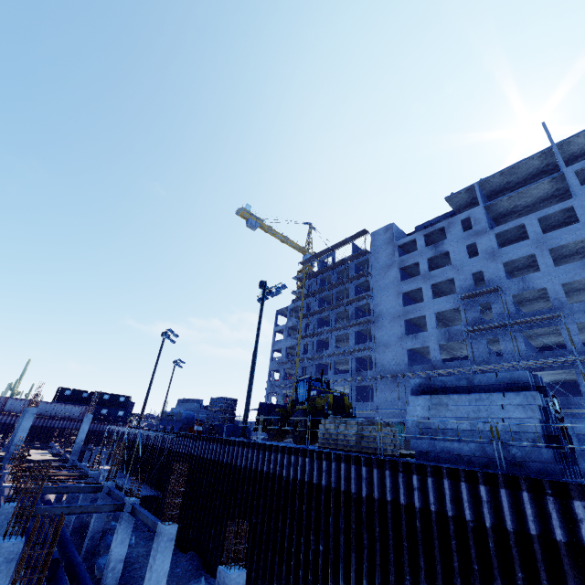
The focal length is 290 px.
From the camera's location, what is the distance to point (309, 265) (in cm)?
7912

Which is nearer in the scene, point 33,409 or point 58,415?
point 33,409

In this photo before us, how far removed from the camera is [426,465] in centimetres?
953

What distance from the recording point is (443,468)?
914cm

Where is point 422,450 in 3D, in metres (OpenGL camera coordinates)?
(4.61, -5.58, -10.36)

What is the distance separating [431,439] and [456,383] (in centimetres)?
224

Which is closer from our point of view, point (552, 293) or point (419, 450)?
point (419, 450)

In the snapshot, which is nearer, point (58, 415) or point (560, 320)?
point (560, 320)

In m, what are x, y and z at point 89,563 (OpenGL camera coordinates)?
(-11.87, -15.82, -17.08)

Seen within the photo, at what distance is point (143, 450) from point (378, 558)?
25000mm

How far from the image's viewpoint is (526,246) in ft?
103

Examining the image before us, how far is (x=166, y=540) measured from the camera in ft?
38.2

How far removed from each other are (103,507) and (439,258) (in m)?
42.1

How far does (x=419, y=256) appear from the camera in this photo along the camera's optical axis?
40.7 meters

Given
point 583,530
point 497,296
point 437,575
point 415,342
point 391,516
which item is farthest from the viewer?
point 415,342

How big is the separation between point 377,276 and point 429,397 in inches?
1402

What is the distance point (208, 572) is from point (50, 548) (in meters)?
12.7

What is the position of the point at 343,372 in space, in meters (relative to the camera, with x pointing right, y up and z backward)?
(9.17, -14.45, -52.84)

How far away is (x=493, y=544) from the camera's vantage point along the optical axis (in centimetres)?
771

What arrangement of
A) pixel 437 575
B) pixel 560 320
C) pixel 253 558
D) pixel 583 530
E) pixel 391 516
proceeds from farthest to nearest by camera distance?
pixel 560 320, pixel 253 558, pixel 391 516, pixel 437 575, pixel 583 530

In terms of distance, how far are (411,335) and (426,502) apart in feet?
98.6

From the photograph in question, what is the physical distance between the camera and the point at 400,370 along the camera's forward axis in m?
36.7

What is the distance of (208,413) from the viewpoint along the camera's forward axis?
22.8 meters
